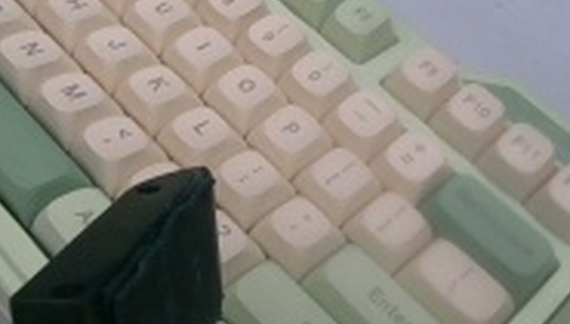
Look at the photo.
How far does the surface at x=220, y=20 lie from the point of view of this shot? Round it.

~21 centimetres

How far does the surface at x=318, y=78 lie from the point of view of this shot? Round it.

~19 centimetres

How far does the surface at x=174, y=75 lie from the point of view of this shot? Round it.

~19 centimetres

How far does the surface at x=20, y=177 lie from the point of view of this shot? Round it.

~17 centimetres

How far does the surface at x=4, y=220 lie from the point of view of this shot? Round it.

~17 centimetres

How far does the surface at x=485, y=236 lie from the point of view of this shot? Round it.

~17 centimetres

